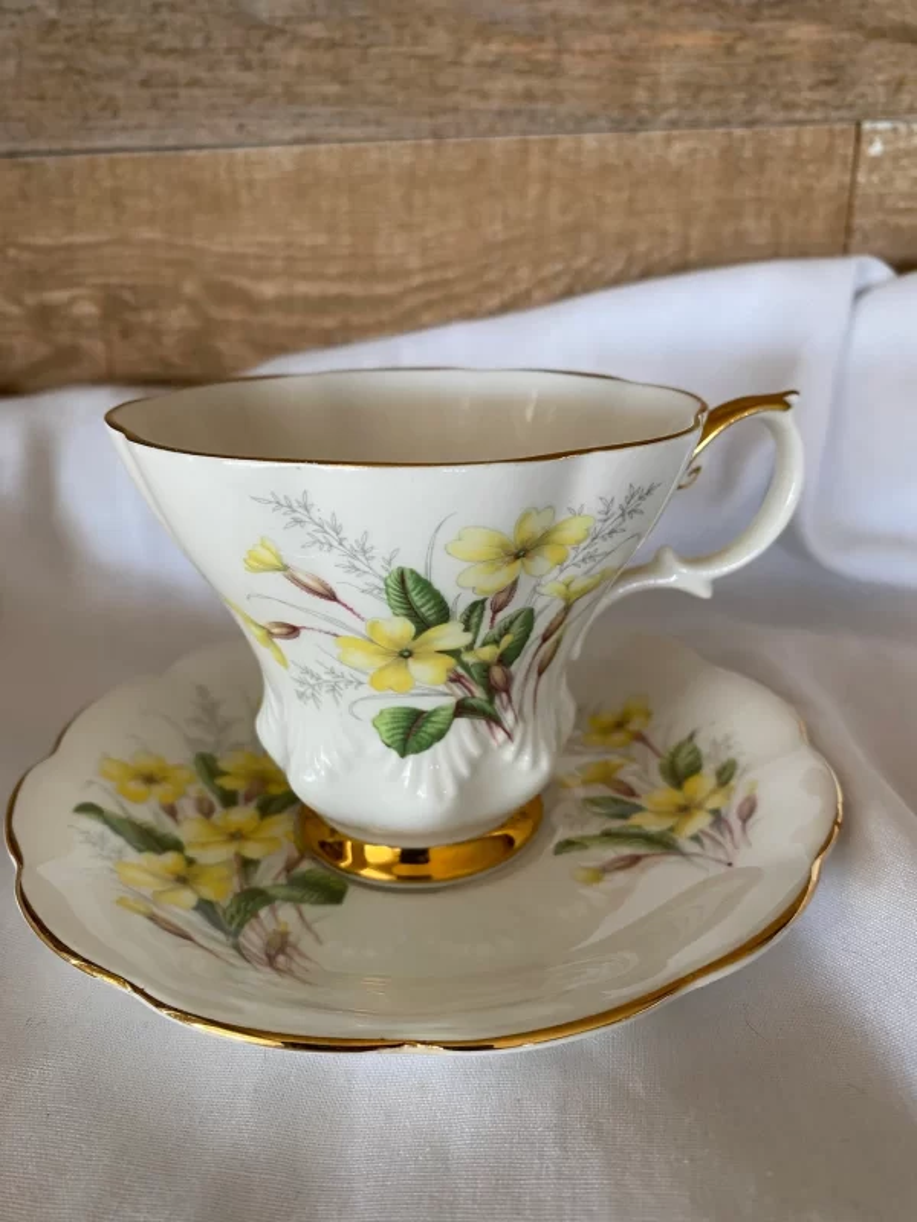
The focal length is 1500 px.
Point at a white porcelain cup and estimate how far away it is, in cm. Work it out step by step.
Pixel: (431, 565)
Opposite edges: (223, 596), (798, 492)
Apparent span = √((798 − 223)² + (596 − 492)²) = 584 px
True span ≈ 8.9 cm
Depth = focal length × true span ÷ apparent span = 1500 × 8.9 ÷ 584 = 22.9 cm
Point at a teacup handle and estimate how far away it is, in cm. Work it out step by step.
Pixel: (761, 523)
Opposite edges: (676, 588), (793, 391)
Apparent span = √((793 − 676)² + (588 − 391)²) = 229 px
True span ≈ 3.8 cm
Depth = focal length × true span ÷ apparent span = 1500 × 3.8 ÷ 229 = 24.9 cm
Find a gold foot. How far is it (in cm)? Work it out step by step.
Pixel: (419, 859)
Opposite edges: (303, 846), (526, 843)
Apparent span = √((526 − 303)² + (846 − 843)²) = 223 px
True span ≈ 3.6 cm
Depth = focal length × true span ÷ apparent span = 1500 × 3.6 ÷ 223 = 24.2 cm
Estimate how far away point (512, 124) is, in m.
0.314
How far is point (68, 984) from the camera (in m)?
0.221
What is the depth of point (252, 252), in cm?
31.9
